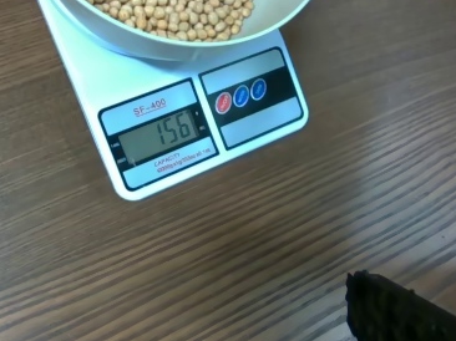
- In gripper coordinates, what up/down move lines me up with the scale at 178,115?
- Down: 2.6 centimetres
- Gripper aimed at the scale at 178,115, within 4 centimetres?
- Yes
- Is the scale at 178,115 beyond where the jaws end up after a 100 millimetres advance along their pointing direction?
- Yes
